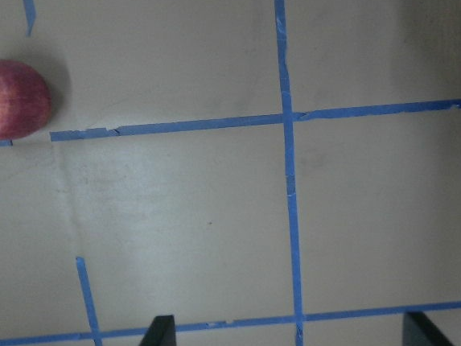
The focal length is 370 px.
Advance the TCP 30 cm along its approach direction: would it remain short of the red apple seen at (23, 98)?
Nope.
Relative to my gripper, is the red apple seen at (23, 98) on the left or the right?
Left.
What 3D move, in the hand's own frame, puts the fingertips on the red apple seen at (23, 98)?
Left by 22.3 cm; up by 11.7 cm; forward by 18.6 cm.
